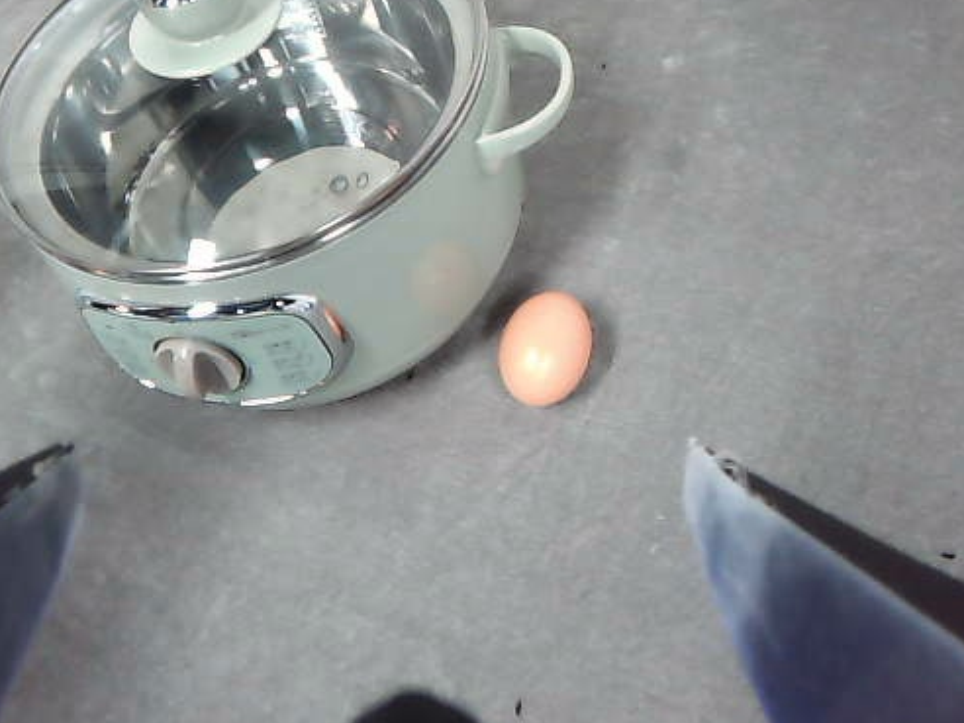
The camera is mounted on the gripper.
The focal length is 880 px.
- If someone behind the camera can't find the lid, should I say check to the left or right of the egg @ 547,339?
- left
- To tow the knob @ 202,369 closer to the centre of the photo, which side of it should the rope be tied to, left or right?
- right
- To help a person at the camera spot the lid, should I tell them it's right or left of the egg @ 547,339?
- left
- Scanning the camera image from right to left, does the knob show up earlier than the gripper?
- no
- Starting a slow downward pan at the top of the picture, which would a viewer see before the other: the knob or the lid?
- the lid
